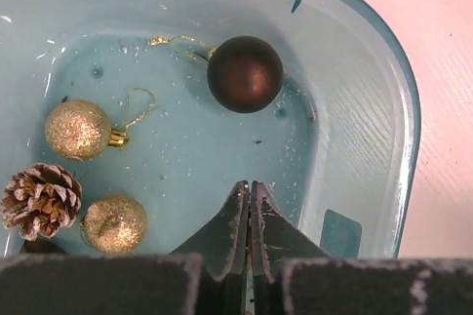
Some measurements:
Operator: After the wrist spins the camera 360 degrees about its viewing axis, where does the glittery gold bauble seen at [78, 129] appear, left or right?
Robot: left
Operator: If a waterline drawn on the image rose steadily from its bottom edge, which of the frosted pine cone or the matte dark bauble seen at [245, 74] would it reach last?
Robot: the matte dark bauble
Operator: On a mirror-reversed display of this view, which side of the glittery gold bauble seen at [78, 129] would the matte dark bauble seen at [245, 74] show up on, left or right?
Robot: left
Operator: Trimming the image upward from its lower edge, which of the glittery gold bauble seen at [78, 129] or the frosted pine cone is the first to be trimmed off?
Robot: the frosted pine cone
